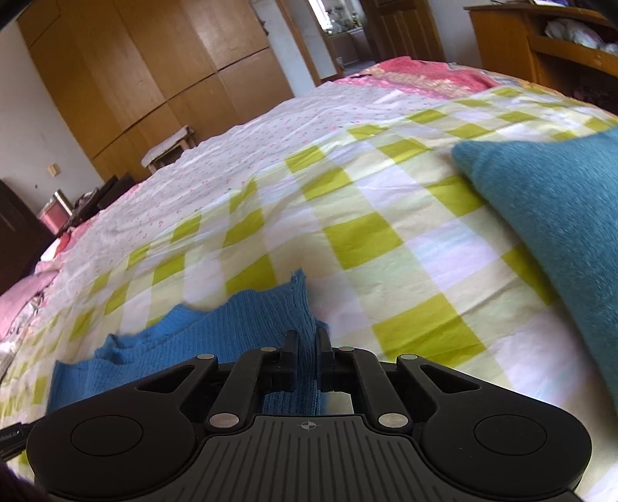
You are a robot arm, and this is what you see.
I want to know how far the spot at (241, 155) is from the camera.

60.1 cm

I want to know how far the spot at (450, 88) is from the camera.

49.7 cm

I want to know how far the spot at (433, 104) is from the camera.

44.7 cm

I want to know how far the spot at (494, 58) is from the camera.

81.2 cm

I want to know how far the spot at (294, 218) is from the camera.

29.4 cm

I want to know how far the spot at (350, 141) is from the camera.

39.9 cm

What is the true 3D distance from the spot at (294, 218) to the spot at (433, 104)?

38.9 cm

